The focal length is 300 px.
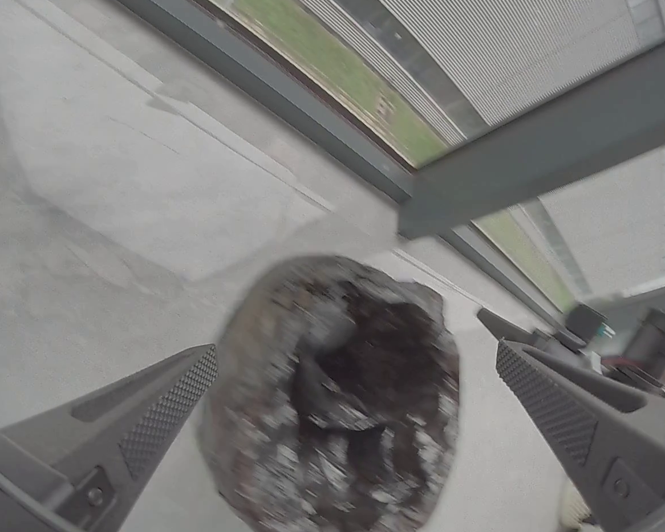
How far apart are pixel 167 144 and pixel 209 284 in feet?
0.695

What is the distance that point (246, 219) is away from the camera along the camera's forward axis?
44.4cm

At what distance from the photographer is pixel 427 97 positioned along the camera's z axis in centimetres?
49.7

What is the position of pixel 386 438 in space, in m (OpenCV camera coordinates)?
(0.049, 0.170, 0.272)

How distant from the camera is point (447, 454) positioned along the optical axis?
25.3cm

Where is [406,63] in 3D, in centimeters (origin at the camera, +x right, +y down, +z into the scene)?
(13.4, -36.5, 44.1)

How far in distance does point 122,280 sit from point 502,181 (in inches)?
23.90

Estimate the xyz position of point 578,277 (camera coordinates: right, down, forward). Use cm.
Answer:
(104.4, 9.9, 103.3)

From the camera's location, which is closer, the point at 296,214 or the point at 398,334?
the point at 398,334

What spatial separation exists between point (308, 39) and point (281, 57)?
6.7 centimetres

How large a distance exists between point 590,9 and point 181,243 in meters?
0.735

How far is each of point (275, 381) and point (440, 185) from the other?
1.824 ft

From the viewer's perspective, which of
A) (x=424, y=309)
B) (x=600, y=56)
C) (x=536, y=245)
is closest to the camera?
(x=424, y=309)

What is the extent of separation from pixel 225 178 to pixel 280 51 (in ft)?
0.925

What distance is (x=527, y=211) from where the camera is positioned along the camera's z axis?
755 millimetres

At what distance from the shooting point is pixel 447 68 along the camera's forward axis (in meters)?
0.431

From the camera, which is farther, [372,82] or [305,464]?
[372,82]

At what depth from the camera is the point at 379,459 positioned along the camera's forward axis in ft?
0.851

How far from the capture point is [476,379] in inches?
30.09

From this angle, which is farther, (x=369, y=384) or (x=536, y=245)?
(x=536, y=245)

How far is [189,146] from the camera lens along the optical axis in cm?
39.9

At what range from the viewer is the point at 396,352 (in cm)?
29.4

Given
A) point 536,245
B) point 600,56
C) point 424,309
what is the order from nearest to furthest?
point 424,309 → point 600,56 → point 536,245
